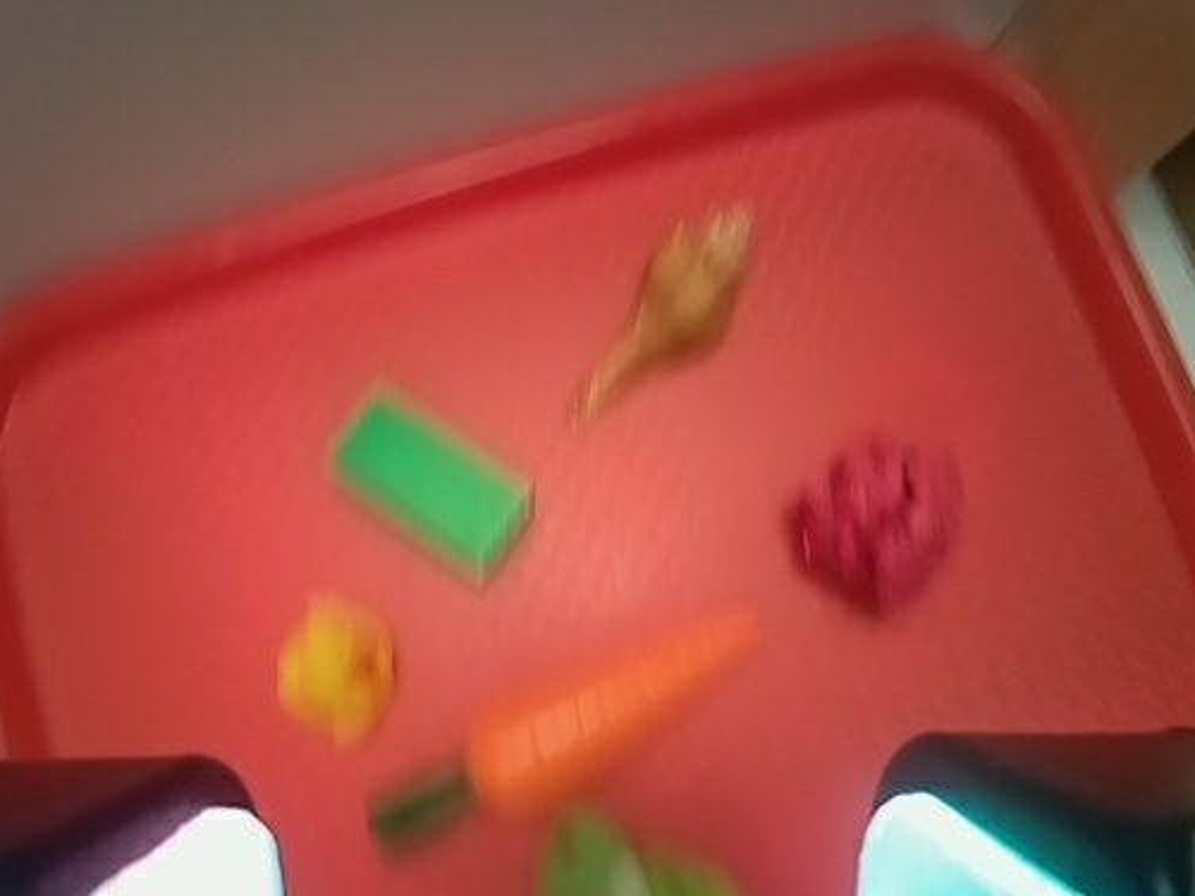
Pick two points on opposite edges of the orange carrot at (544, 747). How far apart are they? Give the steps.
Physical size: about 11.4 cm
Endpoints: (370, 817), (708, 683)
Apparent size = sqrt((708 - 370)^2 + (817 - 683)^2) = 364 px
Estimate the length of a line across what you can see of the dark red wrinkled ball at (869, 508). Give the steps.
Physical size: about 4.5 cm
Endpoints: (824, 478), (944, 558)
Apparent size = sqrt((944 - 824)^2 + (558 - 478)^2) = 144 px
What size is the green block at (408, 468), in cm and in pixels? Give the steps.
Physical size: about 6.6 cm
Endpoints: (347, 428), (514, 539)
Apparent size = sqrt((514 - 347)^2 + (539 - 428)^2) = 201 px
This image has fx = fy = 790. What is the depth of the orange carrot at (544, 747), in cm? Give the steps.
Distance = focal length * physical size / apparent size = 790 * 11.4 / 364 = 24.7 cm
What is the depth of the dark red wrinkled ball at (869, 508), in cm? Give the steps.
Distance = focal length * physical size / apparent size = 790 * 4.5 / 144 = 24.7 cm
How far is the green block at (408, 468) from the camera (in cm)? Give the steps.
Distance = focal length * physical size / apparent size = 790 * 6.6 / 201 = 25.9 cm
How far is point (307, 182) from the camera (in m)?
0.270
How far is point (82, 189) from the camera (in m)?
0.243
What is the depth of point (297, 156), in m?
0.260
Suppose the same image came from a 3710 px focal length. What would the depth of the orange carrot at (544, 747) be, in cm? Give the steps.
Distance = focal length * physical size / apparent size = 3710 * 11.4 / 364 = 116.2 cm
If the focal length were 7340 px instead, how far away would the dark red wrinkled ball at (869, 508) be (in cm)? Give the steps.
Distance = focal length * physical size / apparent size = 7340 * 4.5 / 144 = 229.4 cm
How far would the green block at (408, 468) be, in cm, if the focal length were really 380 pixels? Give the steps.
Distance = focal length * physical size / apparent size = 380 * 6.6 / 201 = 12.5 cm
